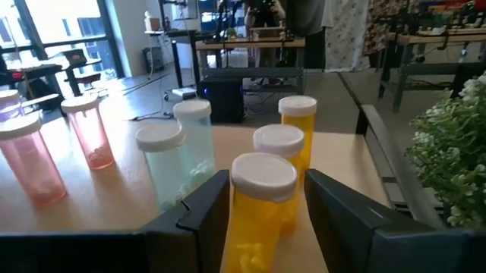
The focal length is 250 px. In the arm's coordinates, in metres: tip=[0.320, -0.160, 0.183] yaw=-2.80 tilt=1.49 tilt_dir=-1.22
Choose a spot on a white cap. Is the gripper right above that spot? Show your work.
White cap: pixel (263, 174)
Going straight down, the gripper lands at: (271, 178)
Error right in the image ≈ -0.003 m
Error up in the image ≈ -0.014 m
Image right, in the arm's axes = (cos(yaw), sin(yaw)) = (cos(-2.80), sin(-2.80)) = (-0.942, -0.335)
Image up, in the arm's axes = (-sin(yaw), cos(yaw)) = (0.335, -0.942)
Move = error right × image right + error up × image up = -0.003 × (-0.942, -0.335) + (-0.014) × (0.335, -0.942) = (-0.002, 0.014) m
Target = tip + move = (0.320, -0.160) + (-0.002, 0.014) = (0.318, -0.146) m
Length of the move = √((-0.002)² + 0.014²) = 0.014 m
Lined up (within 0.02 m)? 0.014 < 0.02, so yes
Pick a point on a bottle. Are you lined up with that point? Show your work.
Bottle: pixel (80, 106)
Going straight down, the gripper lands at: (271, 178)
Error right in the image ≈ -0.145 m
Error up in the image ≈ 0.098 m
Image right, in the arm's axes = (cos(yaw), sin(yaw)) = (cos(-2.80), sin(-2.80)) = (-0.942, -0.335)
Image up, in the arm's axes = (-sin(yaw), cos(yaw)) = (0.335, -0.942)
Move = error right × image right + error up × image up = -0.145 × (-0.942, -0.335) + 0.098 × (0.335, -0.942) = (0.169, -0.044) m
Target = tip + move = (0.320, -0.160) + (0.169, -0.044) = (0.489, -0.204) m
Length of the move = √(0.169² + (-0.044)²) = 0.175 m
Lined up (within 0.02 m)? 0.175 ≥ 0.02, so no
